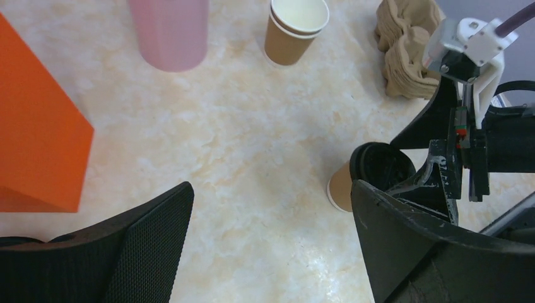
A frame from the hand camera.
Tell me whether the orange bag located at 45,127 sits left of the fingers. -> Yes
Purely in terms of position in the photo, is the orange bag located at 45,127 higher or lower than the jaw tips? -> Higher
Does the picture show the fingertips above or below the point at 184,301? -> Above
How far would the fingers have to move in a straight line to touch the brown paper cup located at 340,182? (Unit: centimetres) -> 23.7 cm
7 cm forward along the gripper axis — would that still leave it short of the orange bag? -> Yes
